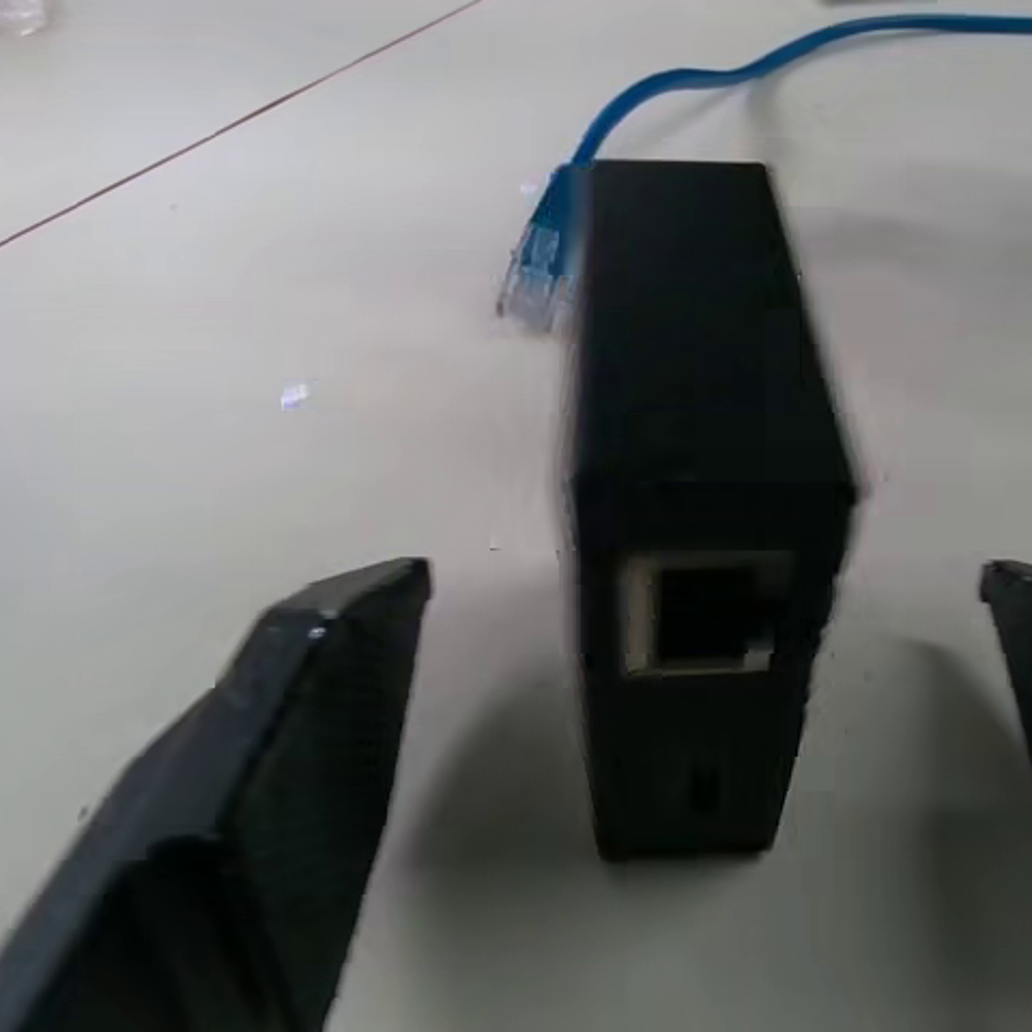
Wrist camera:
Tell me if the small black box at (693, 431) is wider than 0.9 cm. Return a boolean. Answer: True
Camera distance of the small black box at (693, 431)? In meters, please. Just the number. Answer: 0.063
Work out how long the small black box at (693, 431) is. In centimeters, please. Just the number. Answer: 7.2
